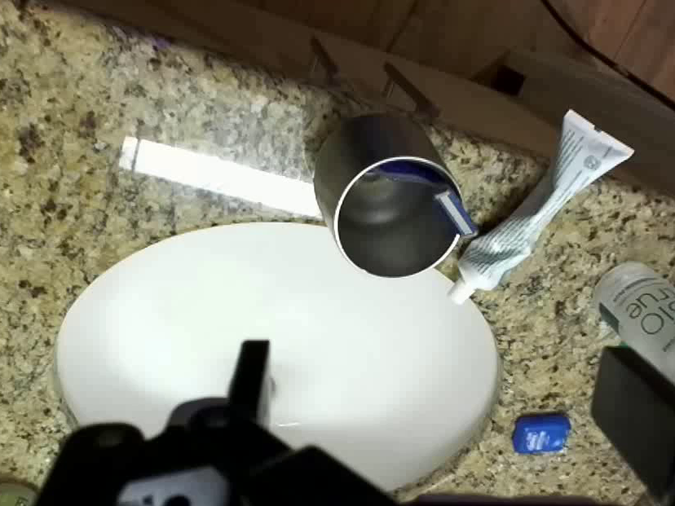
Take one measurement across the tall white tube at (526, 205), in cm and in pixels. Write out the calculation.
Real size ~ 14.5 cm
Edges: (461, 271), (601, 131)
Apparent size = sqrt((601 - 461)**2 + (271 - 131)**2) = 198 px
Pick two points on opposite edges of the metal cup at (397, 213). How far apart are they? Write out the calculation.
Real size ~ 11.0 cm
Edges: (349, 119), (425, 269)
Apparent size = sqrt((425 - 349)**2 + (269 - 119)**2) = 168 px
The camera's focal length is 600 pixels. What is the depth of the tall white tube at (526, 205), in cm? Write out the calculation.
Depth = focal length * real size / apparent size = 600 * 14.5 / 198 = 43.9 cm
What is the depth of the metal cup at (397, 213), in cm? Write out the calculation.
Depth = focal length * real size / apparent size = 600 * 11.0 / 168 = 39.3 cm
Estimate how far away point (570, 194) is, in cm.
43.5
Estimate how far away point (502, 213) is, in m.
0.486
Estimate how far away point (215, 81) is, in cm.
41.2
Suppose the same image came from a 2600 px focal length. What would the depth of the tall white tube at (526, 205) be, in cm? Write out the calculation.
Depth = focal length * real size / apparent size = 2600 * 14.5 / 198 = 190.4 cm
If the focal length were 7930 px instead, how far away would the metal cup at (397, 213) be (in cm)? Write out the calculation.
Depth = focal length * real size / apparent size = 7930 * 11.0 / 168 = 519.2 cm
